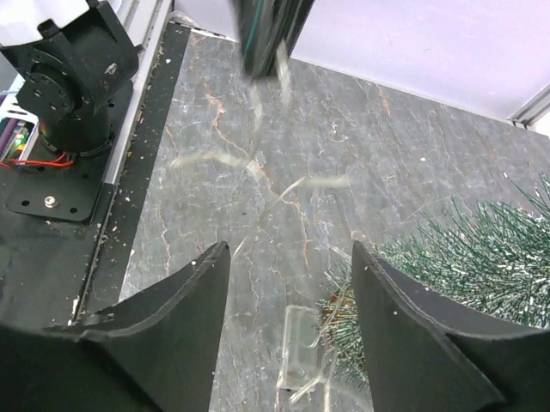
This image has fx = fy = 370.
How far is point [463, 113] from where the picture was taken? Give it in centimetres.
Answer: The depth is 65.8 centimetres.
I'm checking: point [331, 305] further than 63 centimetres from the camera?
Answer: no
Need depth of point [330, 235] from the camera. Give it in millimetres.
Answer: 441 millimetres or so.
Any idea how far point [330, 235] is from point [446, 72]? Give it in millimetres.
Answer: Around 457 millimetres.
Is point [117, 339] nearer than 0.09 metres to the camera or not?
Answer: yes
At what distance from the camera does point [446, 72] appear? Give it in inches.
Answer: 26.9 inches, roughly.
